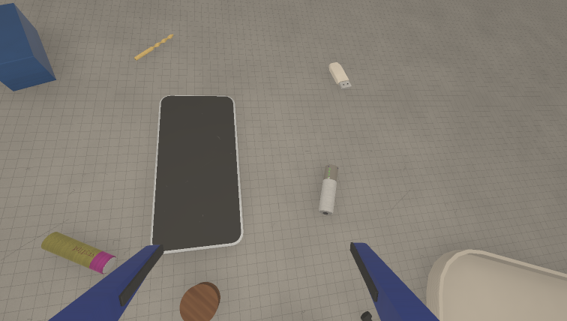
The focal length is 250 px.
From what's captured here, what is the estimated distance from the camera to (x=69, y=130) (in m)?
0.24

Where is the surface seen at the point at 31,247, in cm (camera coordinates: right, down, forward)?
(-20.0, 6.9, 19.6)

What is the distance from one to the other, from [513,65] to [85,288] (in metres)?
0.63

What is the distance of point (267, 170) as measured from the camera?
0.841 feet

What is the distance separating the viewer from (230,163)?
0.24 metres

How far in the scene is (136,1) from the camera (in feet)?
1.03

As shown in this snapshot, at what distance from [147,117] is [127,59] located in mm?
80

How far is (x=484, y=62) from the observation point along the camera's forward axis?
1.293 ft

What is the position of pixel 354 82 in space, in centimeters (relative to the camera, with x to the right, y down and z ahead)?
(9.4, -10.3, 32.7)

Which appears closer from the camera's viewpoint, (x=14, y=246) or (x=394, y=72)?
(x=14, y=246)

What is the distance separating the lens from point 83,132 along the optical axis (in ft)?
0.78

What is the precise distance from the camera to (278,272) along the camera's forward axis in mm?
220

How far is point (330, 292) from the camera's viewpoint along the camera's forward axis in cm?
22.1

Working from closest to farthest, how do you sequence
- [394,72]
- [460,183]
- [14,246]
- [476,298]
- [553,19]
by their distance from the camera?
[14,246] < [476,298] < [460,183] < [394,72] < [553,19]

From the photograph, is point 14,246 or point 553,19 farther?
point 553,19

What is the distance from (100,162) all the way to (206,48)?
175mm

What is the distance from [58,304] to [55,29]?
0.28m

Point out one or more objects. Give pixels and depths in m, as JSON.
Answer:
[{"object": "cylinder", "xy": [199, 304], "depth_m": 0.176}, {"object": "phone", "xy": [196, 175], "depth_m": 0.233}, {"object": "battery", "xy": [328, 190], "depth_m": 0.245}, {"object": "plug", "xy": [339, 76], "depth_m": 0.316}, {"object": "block", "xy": [10, 46], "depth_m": 0.225}]
